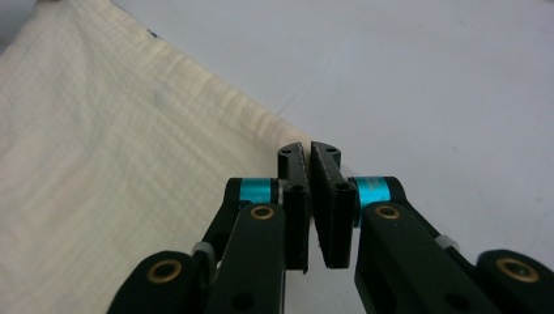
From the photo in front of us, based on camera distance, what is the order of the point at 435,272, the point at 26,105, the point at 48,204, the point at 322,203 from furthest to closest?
1. the point at 26,105
2. the point at 48,204
3. the point at 322,203
4. the point at 435,272

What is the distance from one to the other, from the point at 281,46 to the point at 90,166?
0.491 ft

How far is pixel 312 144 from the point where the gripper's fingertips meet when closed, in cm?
1.4

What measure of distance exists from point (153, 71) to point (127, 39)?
0.05 metres

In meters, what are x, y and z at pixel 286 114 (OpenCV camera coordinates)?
(0.006, -0.025, 0.171)

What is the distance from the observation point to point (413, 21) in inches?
7.36

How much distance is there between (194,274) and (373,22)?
197 mm

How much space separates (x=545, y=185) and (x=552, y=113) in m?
0.04

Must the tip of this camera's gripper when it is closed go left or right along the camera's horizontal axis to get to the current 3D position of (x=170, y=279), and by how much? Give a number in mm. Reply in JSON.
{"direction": "left", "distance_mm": 29}

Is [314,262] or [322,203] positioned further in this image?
[314,262]

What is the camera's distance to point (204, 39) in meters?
0.22

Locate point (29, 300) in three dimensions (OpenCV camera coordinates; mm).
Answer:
(-129, 75, 148)

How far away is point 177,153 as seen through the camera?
17.3cm

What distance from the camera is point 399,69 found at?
0.17 m

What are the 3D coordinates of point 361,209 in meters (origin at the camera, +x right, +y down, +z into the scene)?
(0.024, 0.015, 0.079)

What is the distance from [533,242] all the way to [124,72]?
0.27 metres

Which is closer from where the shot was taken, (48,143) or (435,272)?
(435,272)

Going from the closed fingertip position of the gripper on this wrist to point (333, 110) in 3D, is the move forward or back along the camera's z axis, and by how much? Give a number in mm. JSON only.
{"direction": "forward", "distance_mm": 54}

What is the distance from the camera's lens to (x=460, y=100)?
0.15 meters

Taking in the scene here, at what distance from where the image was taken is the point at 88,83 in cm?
22.0

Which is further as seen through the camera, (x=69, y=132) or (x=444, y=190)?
(x=69, y=132)

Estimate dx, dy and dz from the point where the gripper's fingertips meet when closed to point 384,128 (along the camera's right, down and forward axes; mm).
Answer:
(50, -22, 43)

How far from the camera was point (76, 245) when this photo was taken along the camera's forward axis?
6.20 inches

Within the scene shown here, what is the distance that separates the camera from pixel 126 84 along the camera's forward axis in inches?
8.30

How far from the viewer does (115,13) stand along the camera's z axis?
0.844 feet

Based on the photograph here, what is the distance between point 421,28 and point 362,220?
0.17 metres

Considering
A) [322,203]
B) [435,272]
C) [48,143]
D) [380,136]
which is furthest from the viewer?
[48,143]
